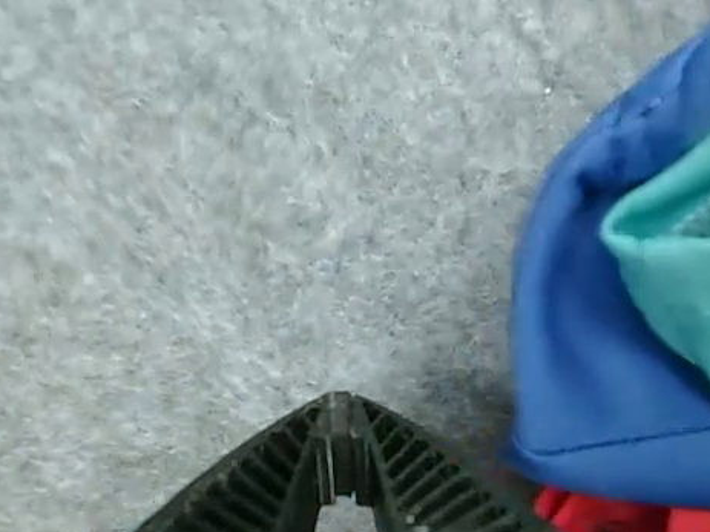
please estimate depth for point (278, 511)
Around 10.1 cm.
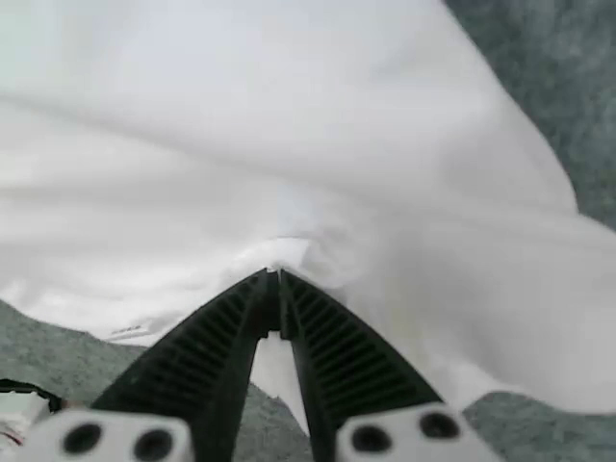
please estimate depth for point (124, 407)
Around 8.2 cm.
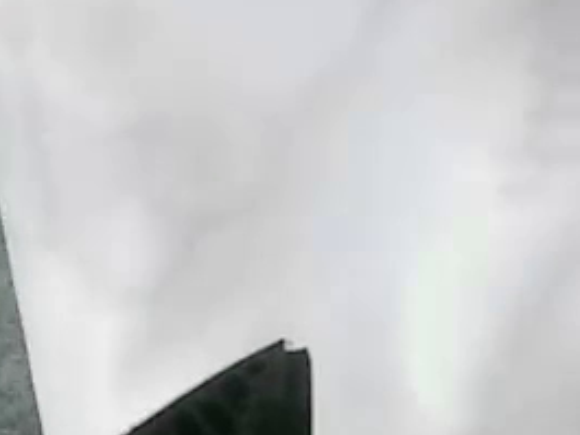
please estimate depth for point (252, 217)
Around 20.8 cm.
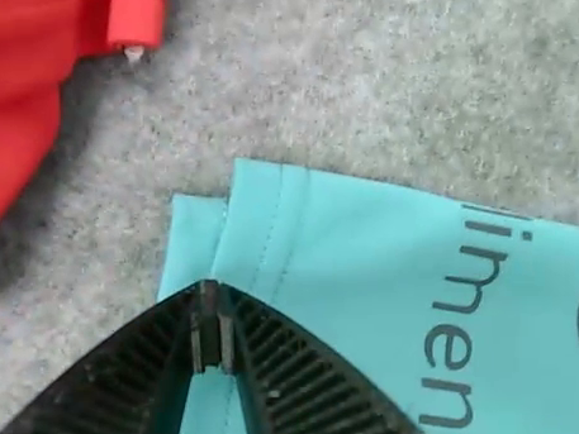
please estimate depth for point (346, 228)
Around 14.9 cm.
